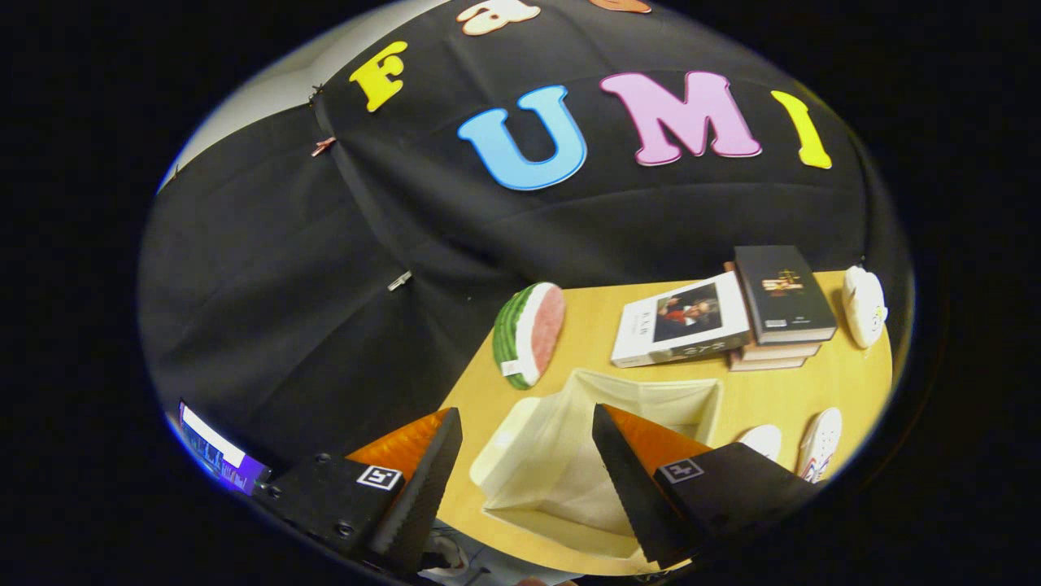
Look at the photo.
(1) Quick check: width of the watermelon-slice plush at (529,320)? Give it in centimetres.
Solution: 14.7 cm
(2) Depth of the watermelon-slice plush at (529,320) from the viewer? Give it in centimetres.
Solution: 56.2 cm
